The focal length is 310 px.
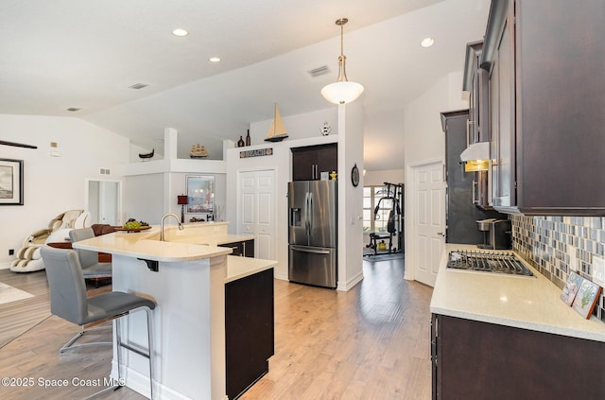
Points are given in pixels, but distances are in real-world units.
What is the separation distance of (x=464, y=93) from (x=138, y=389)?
175 inches

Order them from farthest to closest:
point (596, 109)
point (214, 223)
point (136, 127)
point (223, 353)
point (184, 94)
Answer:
point (136, 127) → point (184, 94) → point (214, 223) → point (223, 353) → point (596, 109)

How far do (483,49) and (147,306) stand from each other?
102 inches

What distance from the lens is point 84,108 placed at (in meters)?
6.28

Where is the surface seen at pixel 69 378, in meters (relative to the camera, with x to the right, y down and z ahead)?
(-1.77, 1.36, 2.34)

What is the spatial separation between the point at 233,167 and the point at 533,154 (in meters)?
5.27

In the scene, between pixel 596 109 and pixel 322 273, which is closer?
pixel 596 109

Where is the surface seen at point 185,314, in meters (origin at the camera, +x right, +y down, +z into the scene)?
(-0.72, 0.71, 1.91)

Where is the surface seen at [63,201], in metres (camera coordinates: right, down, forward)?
(-5.53, 0.04, 7.16)

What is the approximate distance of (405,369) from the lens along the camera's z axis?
2430 millimetres

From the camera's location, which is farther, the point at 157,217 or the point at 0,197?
the point at 157,217

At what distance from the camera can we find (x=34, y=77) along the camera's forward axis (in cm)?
439

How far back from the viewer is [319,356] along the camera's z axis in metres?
2.66

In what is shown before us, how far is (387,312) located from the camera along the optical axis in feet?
12.1

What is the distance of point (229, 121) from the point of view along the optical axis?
6.71m

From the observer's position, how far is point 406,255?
536cm

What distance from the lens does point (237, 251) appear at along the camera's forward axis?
4.48m

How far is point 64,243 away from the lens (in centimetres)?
484

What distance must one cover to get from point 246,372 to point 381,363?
3.67 ft

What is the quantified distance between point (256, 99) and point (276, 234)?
8.08 ft

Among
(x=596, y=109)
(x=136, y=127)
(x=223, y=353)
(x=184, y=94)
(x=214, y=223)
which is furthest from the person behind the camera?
(x=136, y=127)

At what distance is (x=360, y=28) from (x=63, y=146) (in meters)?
7.20

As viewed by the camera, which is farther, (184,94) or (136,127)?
(136,127)
